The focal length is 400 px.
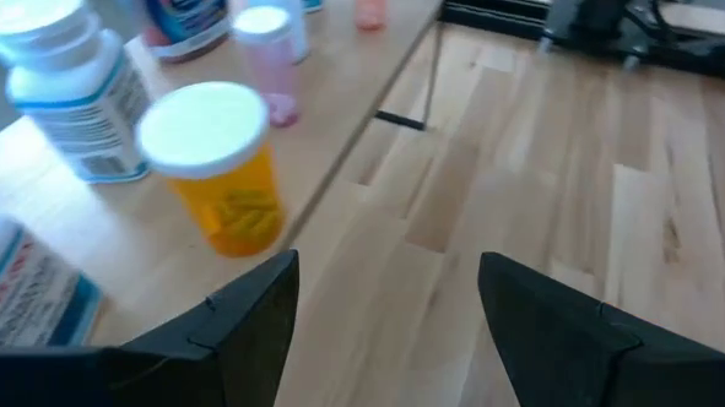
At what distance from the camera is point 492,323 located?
9.8 centimetres

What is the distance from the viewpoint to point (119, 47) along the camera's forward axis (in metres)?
0.18

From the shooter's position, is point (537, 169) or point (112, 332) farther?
point (537, 169)

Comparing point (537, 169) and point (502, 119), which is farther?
point (502, 119)

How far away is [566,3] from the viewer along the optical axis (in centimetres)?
55.9

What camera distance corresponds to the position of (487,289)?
0.329 feet

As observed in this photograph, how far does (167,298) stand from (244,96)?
0.09m

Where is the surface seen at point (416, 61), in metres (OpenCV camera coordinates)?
(0.072, -0.188, 0.527)

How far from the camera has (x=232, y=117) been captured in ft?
0.47

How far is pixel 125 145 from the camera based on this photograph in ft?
0.64

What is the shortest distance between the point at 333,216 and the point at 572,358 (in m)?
0.32

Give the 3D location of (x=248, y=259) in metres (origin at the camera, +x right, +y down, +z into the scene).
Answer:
(-0.052, 0.026, 0.183)

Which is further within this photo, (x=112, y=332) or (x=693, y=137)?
(x=693, y=137)

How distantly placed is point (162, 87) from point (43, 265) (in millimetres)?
163

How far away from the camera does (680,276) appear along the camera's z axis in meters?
0.34

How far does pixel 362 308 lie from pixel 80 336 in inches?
8.12

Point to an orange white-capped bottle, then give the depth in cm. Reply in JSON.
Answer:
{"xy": [217, 167], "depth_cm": 13.2}

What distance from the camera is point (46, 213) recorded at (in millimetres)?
199
